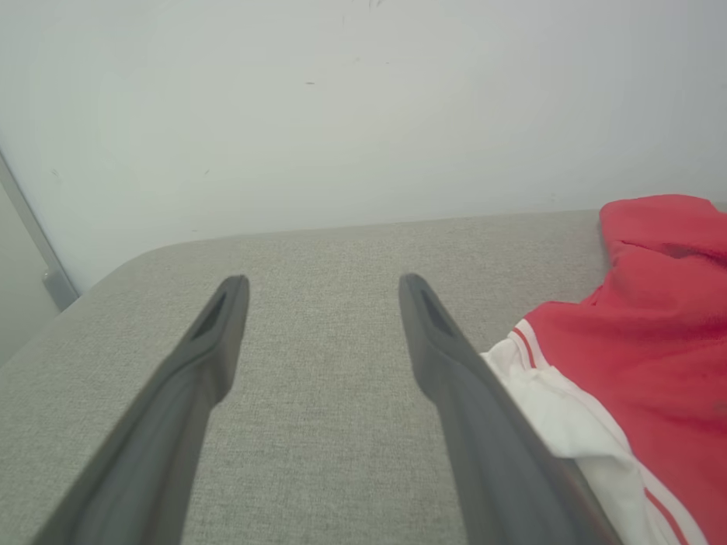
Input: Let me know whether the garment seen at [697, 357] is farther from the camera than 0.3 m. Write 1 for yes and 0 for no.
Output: 0
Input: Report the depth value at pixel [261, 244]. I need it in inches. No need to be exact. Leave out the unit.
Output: 19
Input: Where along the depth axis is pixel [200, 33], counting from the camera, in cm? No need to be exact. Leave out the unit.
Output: 54
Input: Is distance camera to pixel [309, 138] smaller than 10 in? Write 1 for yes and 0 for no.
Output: 0
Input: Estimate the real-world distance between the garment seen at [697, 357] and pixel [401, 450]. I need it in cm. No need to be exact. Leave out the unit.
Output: 18
